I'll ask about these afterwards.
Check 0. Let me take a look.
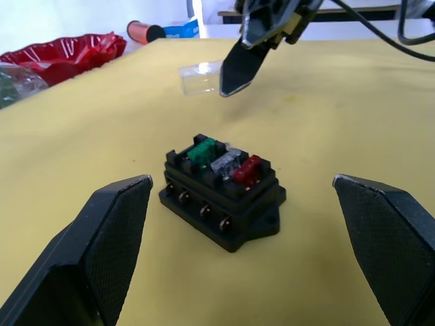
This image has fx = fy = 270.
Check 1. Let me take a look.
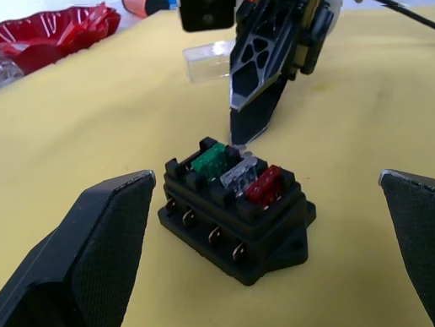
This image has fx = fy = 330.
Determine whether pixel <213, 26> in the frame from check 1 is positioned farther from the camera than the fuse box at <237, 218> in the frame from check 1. Yes.
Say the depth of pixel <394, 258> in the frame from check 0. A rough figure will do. 68 millimeters or so.
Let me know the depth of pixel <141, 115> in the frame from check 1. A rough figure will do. Roughly 283 millimeters.
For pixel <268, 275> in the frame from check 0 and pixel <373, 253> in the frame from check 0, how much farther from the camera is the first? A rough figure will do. Just about 47 millimeters.
